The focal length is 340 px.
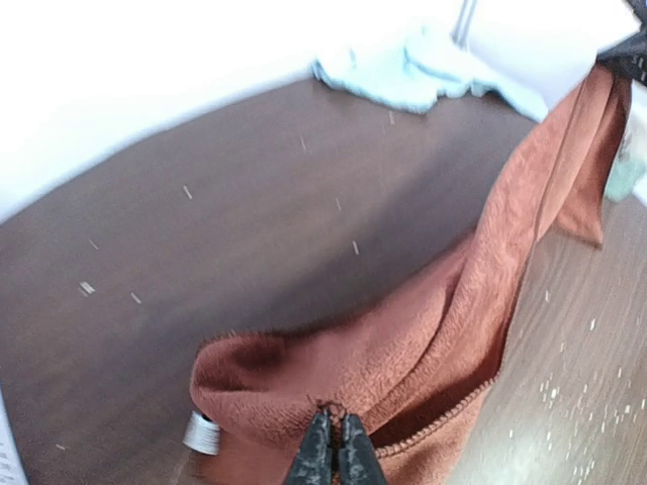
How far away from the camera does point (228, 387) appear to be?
0.220 meters

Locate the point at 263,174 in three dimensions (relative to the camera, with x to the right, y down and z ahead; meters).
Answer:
(-0.074, -0.084, 0.353)

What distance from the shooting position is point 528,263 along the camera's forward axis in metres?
0.324

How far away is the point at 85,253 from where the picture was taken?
27.6cm

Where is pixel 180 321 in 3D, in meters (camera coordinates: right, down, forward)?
(-0.123, 0.056, 0.254)

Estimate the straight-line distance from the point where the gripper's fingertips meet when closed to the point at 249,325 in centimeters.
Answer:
18.0

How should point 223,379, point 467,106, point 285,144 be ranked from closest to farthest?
1. point 223,379
2. point 285,144
3. point 467,106

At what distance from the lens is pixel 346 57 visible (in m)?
0.451

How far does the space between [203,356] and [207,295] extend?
0.055 m

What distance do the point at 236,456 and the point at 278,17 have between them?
0.486m

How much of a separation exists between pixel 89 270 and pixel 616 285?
1.944 ft

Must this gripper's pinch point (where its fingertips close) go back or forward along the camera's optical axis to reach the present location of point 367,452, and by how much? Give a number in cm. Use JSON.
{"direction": "back", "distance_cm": 2.1}

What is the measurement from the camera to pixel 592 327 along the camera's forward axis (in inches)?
11.37

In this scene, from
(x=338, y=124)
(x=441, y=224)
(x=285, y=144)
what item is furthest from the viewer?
(x=338, y=124)

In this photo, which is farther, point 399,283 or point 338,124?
point 338,124

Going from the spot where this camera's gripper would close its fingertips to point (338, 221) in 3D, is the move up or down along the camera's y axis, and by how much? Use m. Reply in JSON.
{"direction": "up", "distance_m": 0.083}

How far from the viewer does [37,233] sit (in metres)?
0.279

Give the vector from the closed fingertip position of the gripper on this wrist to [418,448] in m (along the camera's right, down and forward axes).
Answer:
(0.061, 0.089, 0.121)

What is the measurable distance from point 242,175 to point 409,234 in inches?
7.32

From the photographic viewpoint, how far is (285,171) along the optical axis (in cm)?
35.9

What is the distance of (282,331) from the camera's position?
10.24 inches

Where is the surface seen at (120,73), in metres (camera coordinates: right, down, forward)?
(-0.236, -0.201, 0.294)

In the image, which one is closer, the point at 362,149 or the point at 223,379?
the point at 223,379

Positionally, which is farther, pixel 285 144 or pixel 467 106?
pixel 467 106

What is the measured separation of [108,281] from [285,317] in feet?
0.552

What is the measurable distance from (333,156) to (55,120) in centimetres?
32.9

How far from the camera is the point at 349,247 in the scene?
31.2cm
